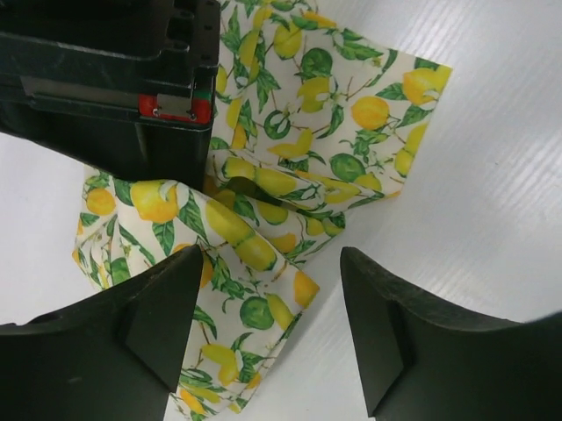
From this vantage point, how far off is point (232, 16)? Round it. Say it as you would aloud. nine inches
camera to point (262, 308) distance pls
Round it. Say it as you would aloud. six inches
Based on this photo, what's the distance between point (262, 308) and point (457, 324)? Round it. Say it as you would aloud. four inches
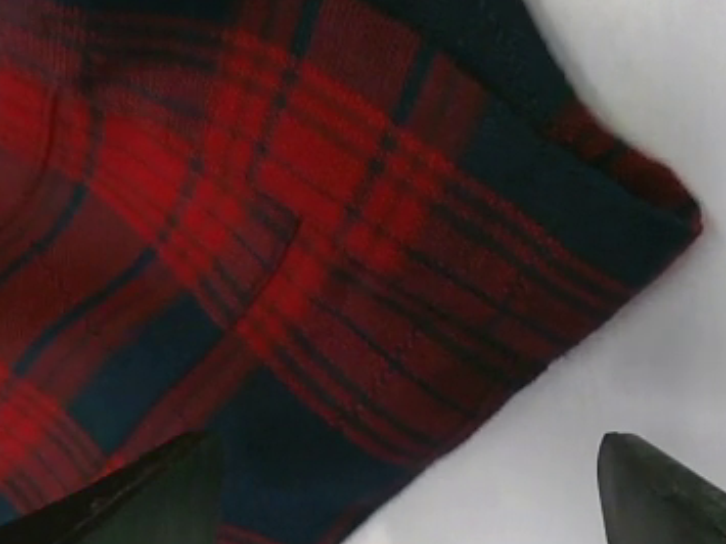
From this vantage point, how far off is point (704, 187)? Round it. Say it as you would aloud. five inches
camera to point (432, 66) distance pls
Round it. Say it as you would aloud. five inches
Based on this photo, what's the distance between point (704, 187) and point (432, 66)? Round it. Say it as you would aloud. two inches
